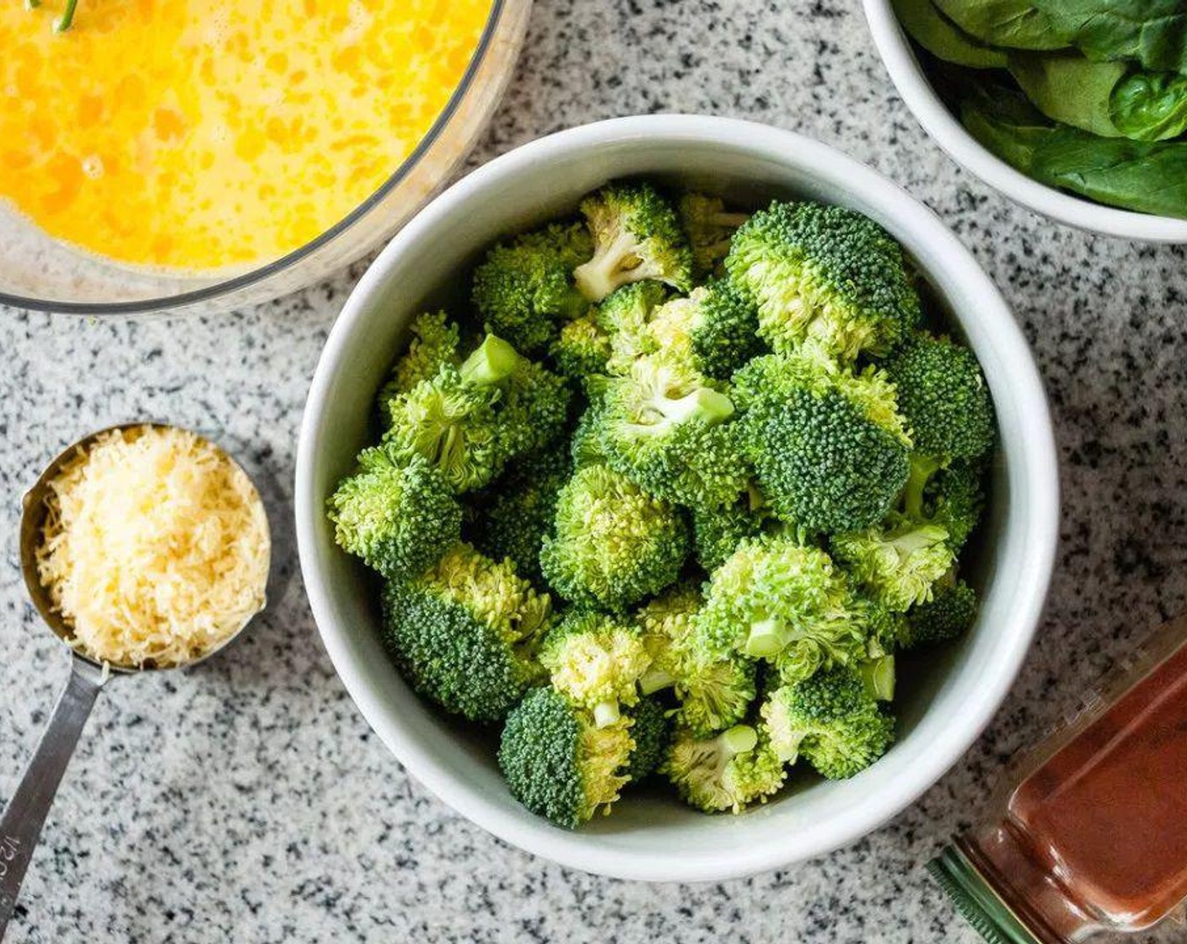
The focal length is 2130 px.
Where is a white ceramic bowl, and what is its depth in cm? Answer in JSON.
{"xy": [925, 691], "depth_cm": 48.4}
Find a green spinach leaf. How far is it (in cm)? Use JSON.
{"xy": [1071, 88], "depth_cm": 46.0}
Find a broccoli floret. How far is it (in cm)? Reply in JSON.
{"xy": [825, 281], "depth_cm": 46.1}
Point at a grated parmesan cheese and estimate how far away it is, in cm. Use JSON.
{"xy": [153, 548], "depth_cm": 53.2}
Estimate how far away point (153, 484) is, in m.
0.535
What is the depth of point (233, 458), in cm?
54.5
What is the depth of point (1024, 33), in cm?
45.1
